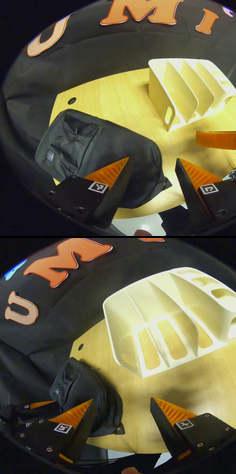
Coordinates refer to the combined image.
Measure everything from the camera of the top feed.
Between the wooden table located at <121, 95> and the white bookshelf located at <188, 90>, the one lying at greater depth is the wooden table.
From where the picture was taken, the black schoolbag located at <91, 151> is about 31.5 cm away.
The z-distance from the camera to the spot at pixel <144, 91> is 49.0 cm.
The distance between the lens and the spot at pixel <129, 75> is 59.5 cm.
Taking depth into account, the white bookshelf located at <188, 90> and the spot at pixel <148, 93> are 22.8 cm apart.
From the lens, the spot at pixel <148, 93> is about 47.6 cm away.
